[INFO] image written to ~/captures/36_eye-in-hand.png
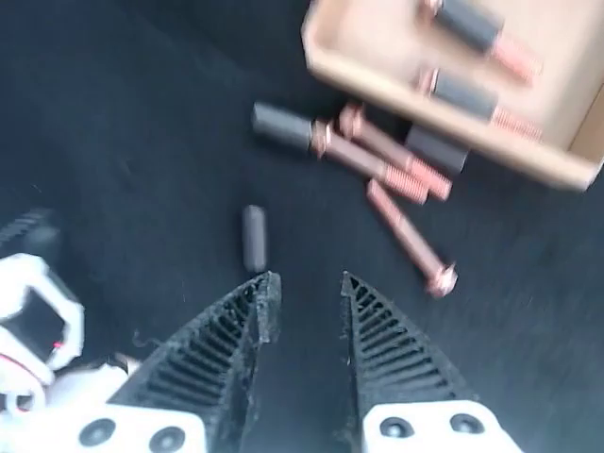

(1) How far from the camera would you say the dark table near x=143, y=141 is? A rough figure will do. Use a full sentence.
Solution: The dark table near x=143, y=141 appears at a camera distance of 269 millimeters.
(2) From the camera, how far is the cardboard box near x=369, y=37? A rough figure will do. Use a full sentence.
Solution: The image puts the cardboard box near x=369, y=37 at a depth of 245 millimeters.
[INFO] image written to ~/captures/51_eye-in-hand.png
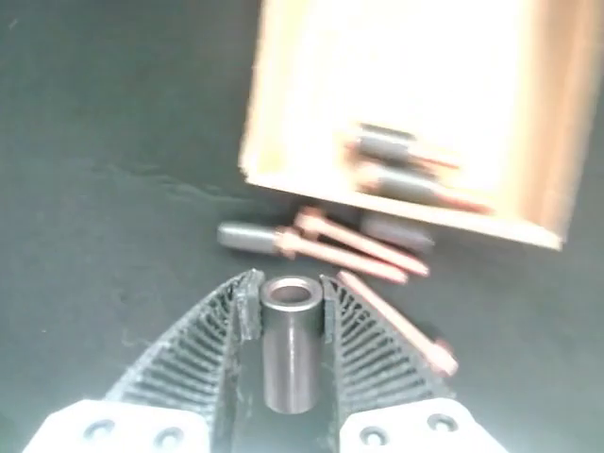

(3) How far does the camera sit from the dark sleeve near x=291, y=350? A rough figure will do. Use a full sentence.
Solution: From the viewpoint of this photo, the dark sleeve near x=291, y=350 is 118 millimeters away.
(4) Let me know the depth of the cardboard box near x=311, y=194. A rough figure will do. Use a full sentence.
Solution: The range from the camera to the cardboard box near x=311, y=194 is 223 millimeters.
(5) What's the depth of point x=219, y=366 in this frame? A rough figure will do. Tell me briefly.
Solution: The z-distance from the camera to point x=219, y=366 is 92 millimeters.
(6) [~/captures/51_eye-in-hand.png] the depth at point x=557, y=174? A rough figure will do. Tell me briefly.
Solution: The depth of point x=557, y=174 is 213 millimeters.
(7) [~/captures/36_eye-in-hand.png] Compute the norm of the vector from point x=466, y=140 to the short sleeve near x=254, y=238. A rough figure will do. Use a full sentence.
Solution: A straight line from point x=466, y=140 to the short sleeve near x=254, y=238 would be 134 millimeters long.
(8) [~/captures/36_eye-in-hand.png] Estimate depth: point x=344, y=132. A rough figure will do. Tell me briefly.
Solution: Along the camera's viewing axis, point x=344, y=132 is 247 millimeters out.
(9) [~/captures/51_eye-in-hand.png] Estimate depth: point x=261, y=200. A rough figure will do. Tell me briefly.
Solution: In camera coordinates, point x=261, y=200 has a depth of 271 millimeters.
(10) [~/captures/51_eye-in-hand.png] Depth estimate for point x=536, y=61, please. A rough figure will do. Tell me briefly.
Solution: The camera sees point x=536, y=61 at a depth of 235 millimeters.
